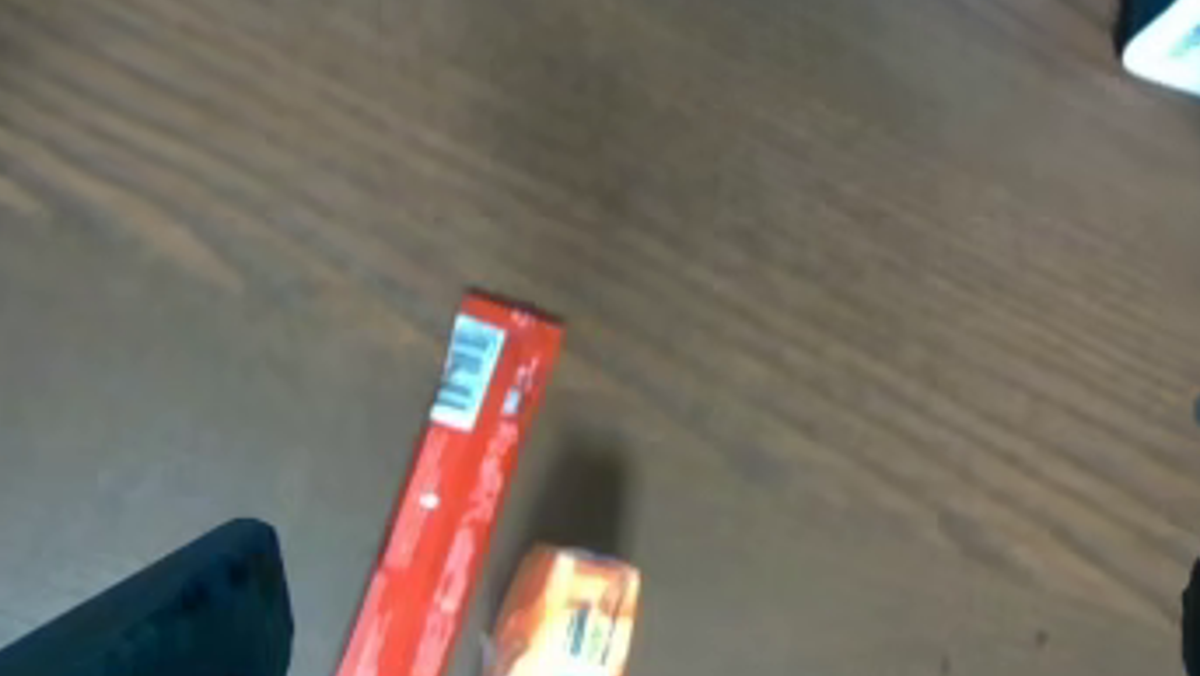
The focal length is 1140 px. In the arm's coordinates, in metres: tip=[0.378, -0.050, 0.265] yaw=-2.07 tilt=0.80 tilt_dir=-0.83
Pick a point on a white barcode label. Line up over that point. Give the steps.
White barcode label: at (477, 338)
Spot straight below the gripper: (433, 527)
Error right in the picture: about 0.009 m
Error up in the picture: about 0.057 m
Picture right, in the arm's axes = (cos(yaw), sin(yaw)) = (cos(-2.07), sin(-2.07)) = (-0.479, -0.878)
Picture up, in the arm's axes = (-sin(yaw), cos(yaw)) = (0.878, -0.479)
Move = error right * picture right + error up * picture up = 0.009 * (-0.479, -0.878) + 0.057 * (0.878, -0.479) = (0.046, -0.035) m
Goal = tip + move = (0.378, -0.050) + (0.046, -0.035) = (0.424, -0.085) m
Distance to move = sqrt(0.046^2 + (-0.035)^2) = 0.058 m
Lined up to begin with (within 0.02 m)? 0.058 >= 0.02, so no
